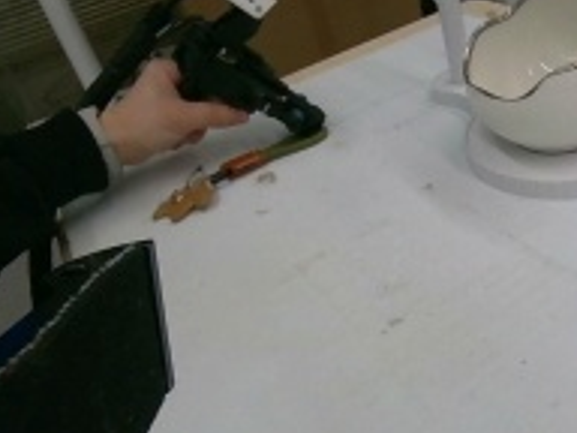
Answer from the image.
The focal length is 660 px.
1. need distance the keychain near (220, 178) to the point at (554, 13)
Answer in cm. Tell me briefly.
~31.6 cm
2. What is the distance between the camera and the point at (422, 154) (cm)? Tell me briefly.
Depth: 53.6 cm.
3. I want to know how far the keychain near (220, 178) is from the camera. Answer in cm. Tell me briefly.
Approximately 60.7 cm.
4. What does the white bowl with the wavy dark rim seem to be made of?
It seems to be made of glazed ceramic or porcelain.
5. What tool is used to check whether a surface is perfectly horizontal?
A spirit level
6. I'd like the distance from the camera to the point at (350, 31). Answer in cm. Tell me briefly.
Estimated at 195.5 cm.
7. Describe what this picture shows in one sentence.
A hand in a dark sleeve holds a black device over a white tabletop, near a cord with a tan charm and a white bowl with a wavy dark rim.
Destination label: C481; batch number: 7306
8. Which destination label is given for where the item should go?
The destination label given is C481.
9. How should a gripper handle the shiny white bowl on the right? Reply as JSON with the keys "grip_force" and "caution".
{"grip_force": "gentle", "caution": "It looks breakable, so move it slowly and avoid knocking the rim."}
